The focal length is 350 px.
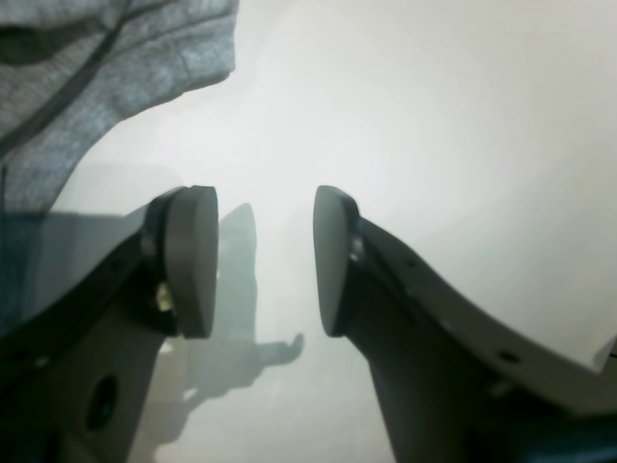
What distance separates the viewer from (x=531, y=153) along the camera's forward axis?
24.7cm

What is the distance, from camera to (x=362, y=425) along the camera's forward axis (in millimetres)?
236

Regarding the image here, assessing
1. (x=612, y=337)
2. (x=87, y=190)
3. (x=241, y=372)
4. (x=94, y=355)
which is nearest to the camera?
(x=94, y=355)

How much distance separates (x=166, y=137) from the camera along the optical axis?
0.140 m

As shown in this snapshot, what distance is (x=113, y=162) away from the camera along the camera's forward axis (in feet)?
0.437

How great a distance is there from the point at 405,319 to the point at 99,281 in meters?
0.063

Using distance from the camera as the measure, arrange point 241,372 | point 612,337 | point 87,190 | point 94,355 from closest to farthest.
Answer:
point 94,355, point 87,190, point 241,372, point 612,337

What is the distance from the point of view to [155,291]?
8.4 cm

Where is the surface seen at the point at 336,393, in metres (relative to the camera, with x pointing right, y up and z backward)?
(0.017, -0.100, -0.220)

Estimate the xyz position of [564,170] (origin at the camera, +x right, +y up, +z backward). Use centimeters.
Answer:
(18.4, 4.4, -26.5)

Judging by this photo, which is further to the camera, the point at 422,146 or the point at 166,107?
the point at 422,146

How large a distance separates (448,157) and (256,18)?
134 mm

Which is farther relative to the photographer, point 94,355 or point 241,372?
point 241,372

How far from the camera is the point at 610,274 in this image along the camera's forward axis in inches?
12.50

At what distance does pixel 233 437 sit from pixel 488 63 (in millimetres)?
258

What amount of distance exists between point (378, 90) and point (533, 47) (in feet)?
0.389

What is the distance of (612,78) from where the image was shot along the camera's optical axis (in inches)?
10.33

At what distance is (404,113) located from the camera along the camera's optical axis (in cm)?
19.3

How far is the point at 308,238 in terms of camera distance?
18.3 cm

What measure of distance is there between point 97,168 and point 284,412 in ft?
0.536

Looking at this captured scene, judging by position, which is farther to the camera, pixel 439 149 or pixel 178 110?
pixel 439 149

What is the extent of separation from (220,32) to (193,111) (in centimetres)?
3.2

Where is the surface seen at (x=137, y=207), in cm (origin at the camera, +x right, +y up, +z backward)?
(-7.0, 1.0, -14.0)
